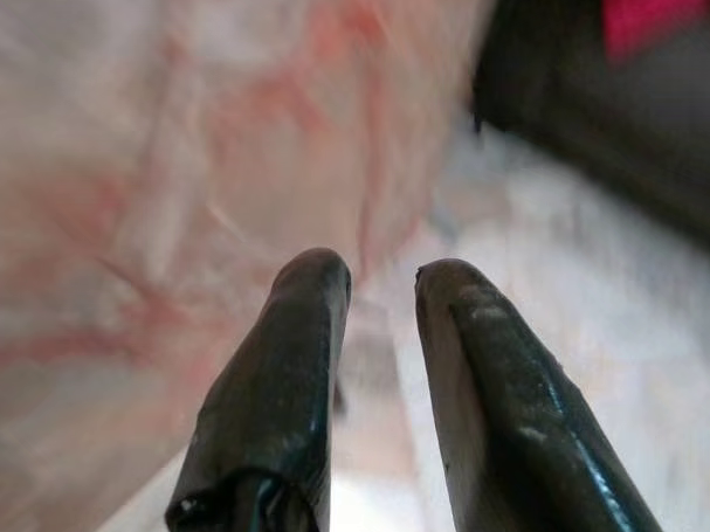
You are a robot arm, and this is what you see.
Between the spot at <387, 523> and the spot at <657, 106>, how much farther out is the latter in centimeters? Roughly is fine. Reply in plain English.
20 centimetres farther.
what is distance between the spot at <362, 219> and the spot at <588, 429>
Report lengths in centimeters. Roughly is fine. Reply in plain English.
Straight line: 45 centimetres.
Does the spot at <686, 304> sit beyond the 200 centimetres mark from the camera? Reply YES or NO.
NO
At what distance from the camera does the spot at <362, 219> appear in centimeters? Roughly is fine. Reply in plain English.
Its depth is about 51 centimetres.
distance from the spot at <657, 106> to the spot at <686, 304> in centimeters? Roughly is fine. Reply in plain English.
I get 41 centimetres.
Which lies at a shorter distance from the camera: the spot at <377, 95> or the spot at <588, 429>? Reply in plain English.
It's the spot at <588, 429>.
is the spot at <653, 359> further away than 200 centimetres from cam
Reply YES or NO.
NO
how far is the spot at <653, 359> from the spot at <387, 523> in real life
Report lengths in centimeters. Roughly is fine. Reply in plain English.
About 60 centimetres apart.
